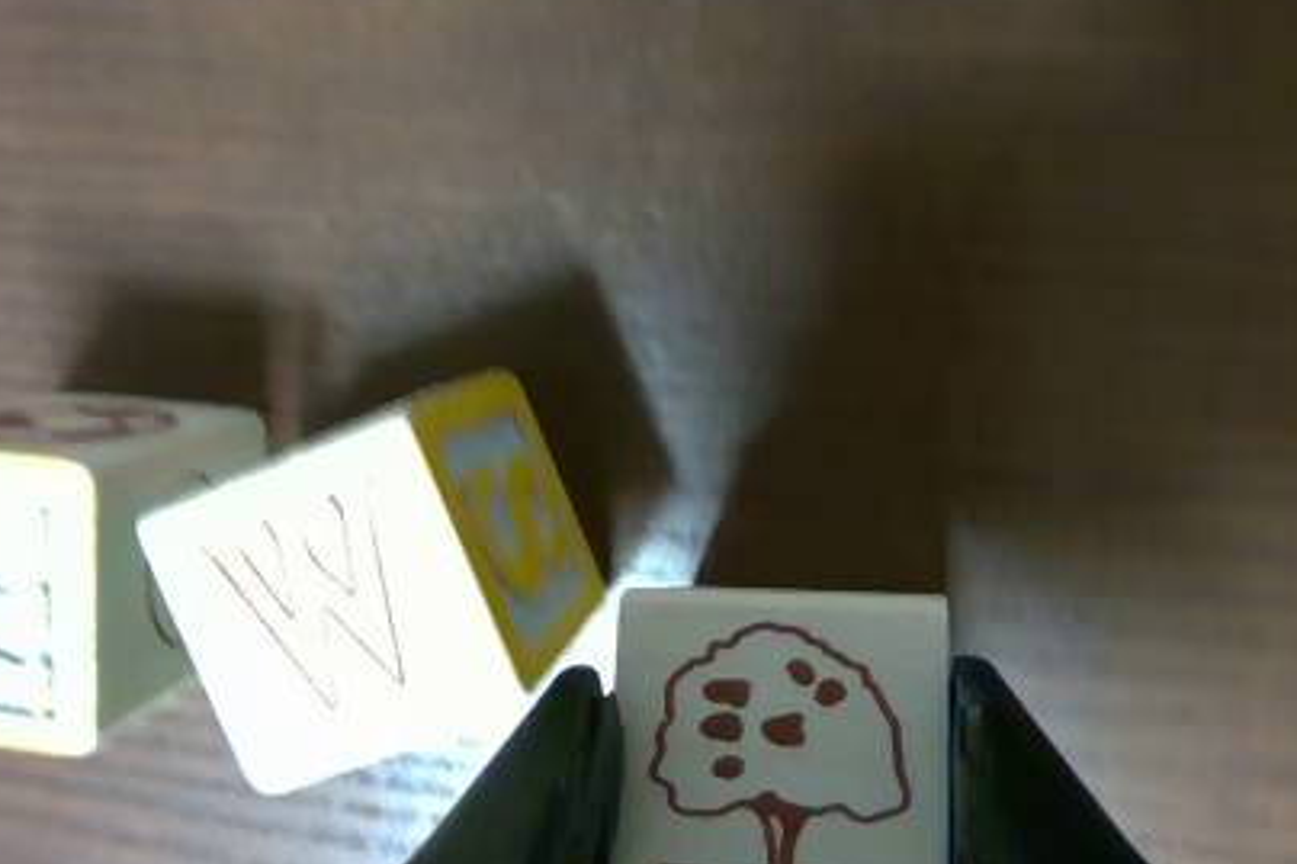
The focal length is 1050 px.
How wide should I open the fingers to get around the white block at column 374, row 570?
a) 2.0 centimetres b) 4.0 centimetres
b
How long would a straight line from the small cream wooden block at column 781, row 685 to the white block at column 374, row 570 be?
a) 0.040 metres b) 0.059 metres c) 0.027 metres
a
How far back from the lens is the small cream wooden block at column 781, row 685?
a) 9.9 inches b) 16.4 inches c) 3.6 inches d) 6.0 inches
c
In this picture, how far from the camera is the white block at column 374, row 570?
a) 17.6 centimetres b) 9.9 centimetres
b
